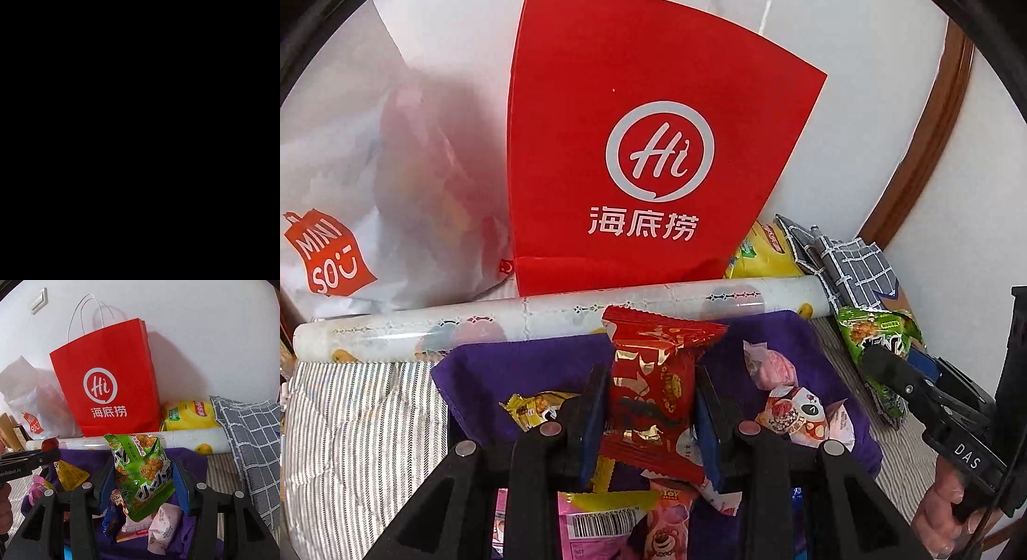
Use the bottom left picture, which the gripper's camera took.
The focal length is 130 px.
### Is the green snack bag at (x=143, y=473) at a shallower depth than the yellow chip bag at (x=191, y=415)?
yes

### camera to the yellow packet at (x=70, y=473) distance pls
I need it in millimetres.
233 millimetres

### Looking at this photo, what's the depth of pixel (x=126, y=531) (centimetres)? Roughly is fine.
12 centimetres

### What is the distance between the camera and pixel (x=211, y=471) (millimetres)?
216 millimetres

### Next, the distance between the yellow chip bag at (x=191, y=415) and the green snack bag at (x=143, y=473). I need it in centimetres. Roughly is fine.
25 centimetres

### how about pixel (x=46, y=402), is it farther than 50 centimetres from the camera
no

